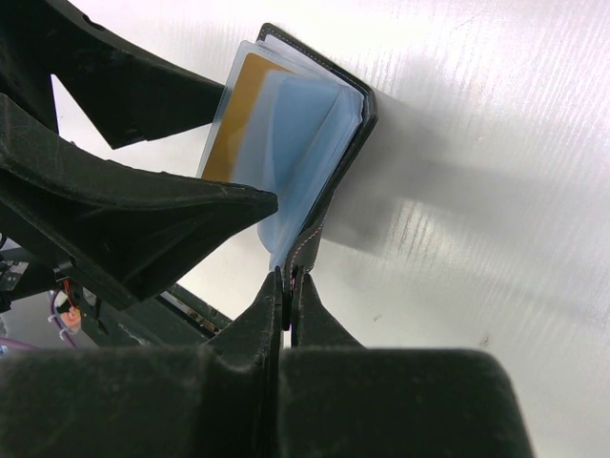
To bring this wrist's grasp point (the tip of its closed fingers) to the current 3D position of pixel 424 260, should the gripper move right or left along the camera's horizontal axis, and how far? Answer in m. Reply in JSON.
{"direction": "right", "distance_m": 0.071}

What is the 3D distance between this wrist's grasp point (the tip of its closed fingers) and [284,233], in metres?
0.034

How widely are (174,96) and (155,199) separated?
0.302 feet

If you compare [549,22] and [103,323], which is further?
[103,323]

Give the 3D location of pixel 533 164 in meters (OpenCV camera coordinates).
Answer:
(0.103, -0.030, 0.169)

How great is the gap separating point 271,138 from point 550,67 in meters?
0.125

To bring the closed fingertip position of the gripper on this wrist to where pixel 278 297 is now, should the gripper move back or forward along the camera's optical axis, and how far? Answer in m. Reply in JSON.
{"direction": "back", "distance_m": 0.035}

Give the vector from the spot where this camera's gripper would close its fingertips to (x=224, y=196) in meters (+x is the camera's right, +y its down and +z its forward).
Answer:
(-0.029, -0.034, 0.007)

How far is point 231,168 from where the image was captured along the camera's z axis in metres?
0.204

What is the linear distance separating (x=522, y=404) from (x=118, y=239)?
210 mm

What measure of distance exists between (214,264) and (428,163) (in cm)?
19.4

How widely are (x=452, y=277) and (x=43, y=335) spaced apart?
0.642 m

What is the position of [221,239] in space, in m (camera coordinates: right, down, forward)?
(-0.041, 0.004, 0.177)

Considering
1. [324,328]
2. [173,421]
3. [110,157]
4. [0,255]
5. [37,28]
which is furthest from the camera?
[0,255]

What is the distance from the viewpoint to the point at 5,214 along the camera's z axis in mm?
119

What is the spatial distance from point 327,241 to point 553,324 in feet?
0.423

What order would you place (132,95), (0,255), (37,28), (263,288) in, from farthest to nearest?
(0,255)
(132,95)
(37,28)
(263,288)

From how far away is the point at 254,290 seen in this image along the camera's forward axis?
0.292m

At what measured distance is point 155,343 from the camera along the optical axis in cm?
39.4

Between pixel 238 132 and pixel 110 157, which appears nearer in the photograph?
pixel 238 132

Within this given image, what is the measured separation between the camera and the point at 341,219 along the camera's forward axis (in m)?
0.233

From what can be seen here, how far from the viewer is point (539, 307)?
17.9 cm

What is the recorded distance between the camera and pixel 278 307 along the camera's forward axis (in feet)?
0.345

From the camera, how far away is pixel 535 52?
0.525ft

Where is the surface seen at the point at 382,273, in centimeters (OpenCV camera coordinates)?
(4.5, 2.5, 22.4)

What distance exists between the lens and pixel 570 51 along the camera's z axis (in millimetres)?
153

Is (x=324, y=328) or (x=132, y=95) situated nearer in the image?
(x=324, y=328)
